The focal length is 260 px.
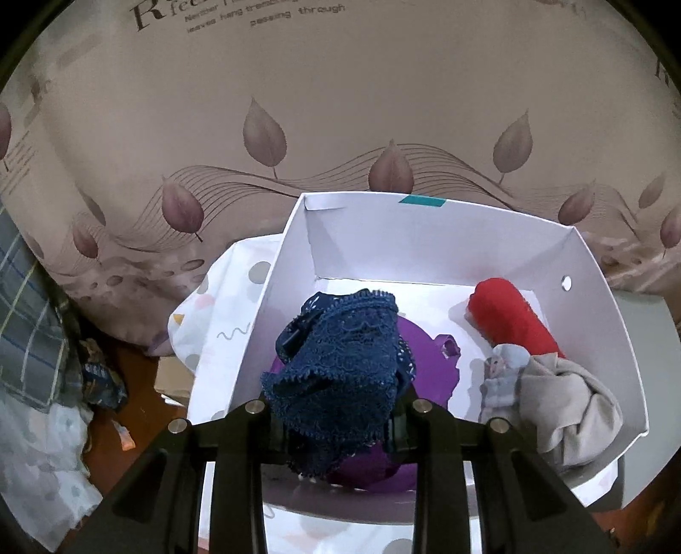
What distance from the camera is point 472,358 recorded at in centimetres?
23.7

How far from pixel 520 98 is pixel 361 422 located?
1.051ft

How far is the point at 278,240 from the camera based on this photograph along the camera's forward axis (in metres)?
0.35

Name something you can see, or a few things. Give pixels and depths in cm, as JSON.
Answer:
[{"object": "red roll", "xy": [511, 315], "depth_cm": 20.7}, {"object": "open white shoe box", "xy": [426, 239], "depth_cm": 24.5}, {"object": "purple garment", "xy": [430, 371], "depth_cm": 17.7}, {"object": "leaf-printed curtain", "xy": [341, 107], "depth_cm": 22.5}]

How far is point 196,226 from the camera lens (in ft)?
1.14

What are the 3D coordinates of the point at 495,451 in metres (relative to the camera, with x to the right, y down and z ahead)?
(0.043, 0.045, 0.053)

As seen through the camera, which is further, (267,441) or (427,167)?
(427,167)

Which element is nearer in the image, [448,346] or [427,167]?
[448,346]

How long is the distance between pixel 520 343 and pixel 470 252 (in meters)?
0.11

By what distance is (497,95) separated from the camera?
17.9 cm

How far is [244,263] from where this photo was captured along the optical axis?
0.32 meters

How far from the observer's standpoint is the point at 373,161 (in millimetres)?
287

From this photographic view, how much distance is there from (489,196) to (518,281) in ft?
0.41

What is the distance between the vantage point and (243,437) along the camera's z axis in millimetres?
63

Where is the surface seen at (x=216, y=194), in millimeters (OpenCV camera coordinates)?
(-170, -131, 317)

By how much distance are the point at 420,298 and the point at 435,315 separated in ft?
0.09

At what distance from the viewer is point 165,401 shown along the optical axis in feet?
2.11

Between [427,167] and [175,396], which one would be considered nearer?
[427,167]
